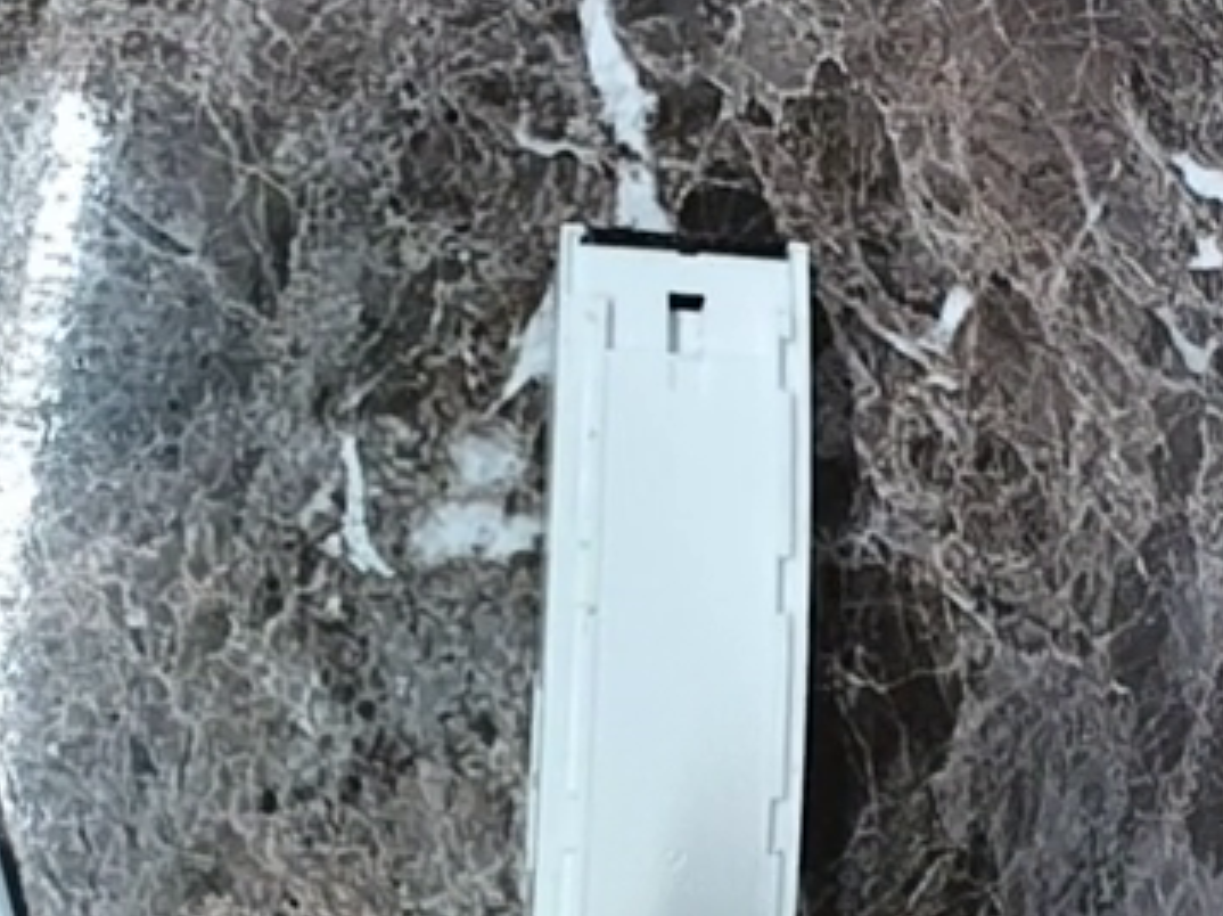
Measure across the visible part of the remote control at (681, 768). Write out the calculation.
Physical size ≈ 2.9 cm
Opposite edges: (530, 762), (799, 774)
Size in the image = √((799 - 530)² + (774 - 762)²) = 269 px
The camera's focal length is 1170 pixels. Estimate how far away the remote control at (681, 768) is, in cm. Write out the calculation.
Depth = focal length · physical size / size in the image = 1170 · 2.9 / 269 = 12.6 cm
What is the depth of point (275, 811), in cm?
14.1
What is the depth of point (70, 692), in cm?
14.1
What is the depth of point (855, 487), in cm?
15.1
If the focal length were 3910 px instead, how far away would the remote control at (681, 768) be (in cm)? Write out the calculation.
Depth = focal length · physical size / size in the image = 3910 · 2.9 / 269 = 42.2 cm
